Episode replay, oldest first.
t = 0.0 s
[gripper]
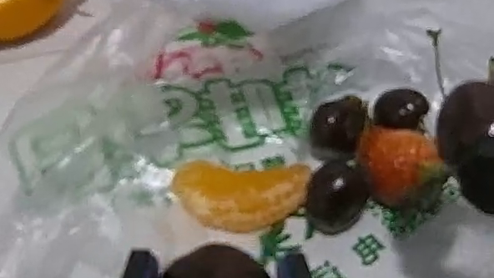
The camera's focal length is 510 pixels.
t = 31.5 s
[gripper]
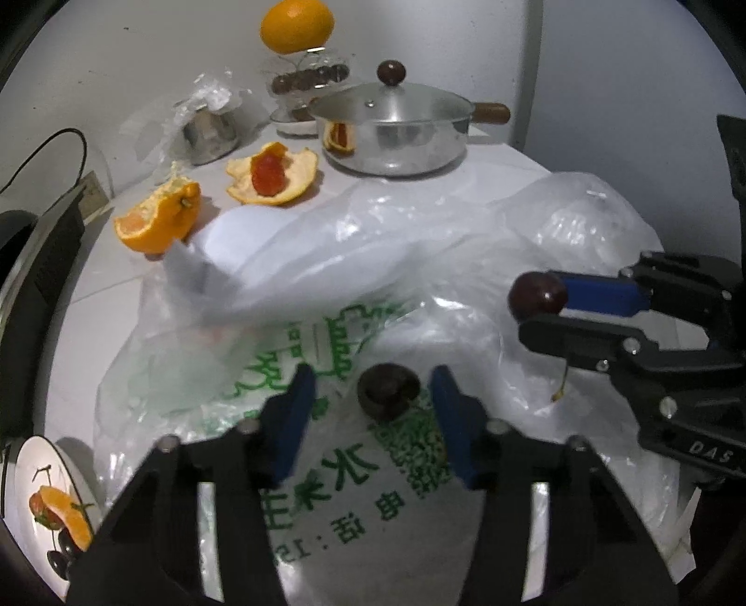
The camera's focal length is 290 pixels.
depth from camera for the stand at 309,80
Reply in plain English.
The depth of the stand at 309,80 is 28.4 cm.
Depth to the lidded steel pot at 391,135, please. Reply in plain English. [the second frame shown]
The distance from the camera to the lidded steel pot at 391,135 is 21.2 cm.
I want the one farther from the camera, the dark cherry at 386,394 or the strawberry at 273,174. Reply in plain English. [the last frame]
Comparing the strawberry at 273,174 and the dark cherry at 386,394, the more distant object is the strawberry.
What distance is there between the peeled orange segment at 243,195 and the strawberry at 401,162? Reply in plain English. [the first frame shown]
As the crow flies, the peeled orange segment at 243,195 to the strawberry at 401,162 is 6.3 cm.
